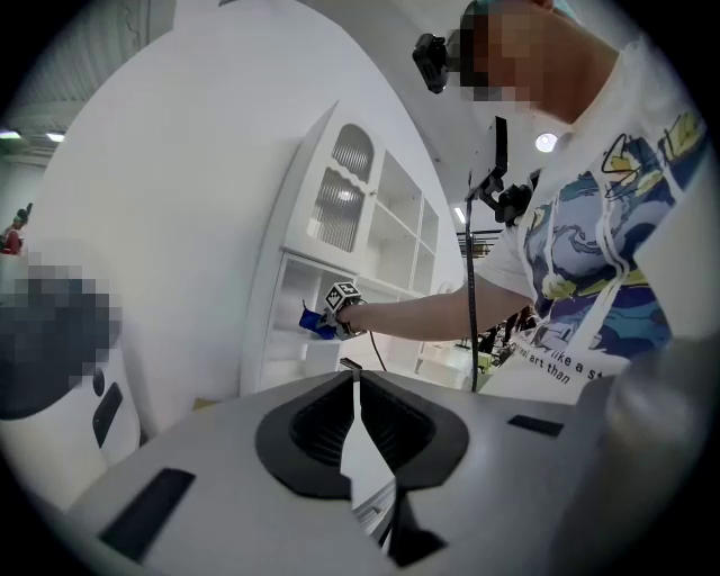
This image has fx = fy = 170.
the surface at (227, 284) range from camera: 493 millimetres
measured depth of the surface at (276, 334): 487 millimetres
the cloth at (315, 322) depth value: 568 millimetres
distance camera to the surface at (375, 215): 740 millimetres
